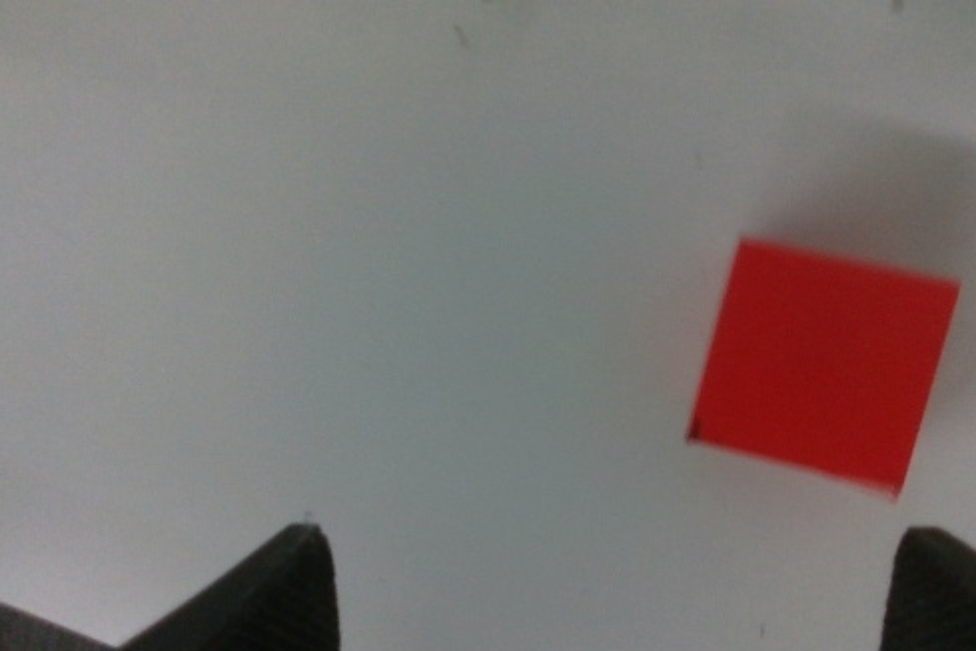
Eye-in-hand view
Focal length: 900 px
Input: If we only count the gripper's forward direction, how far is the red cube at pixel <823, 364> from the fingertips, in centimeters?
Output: 9 cm more.
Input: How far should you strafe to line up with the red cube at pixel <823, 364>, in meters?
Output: 0.05 m to the right to line up with the red cube at pixel <823, 364>.
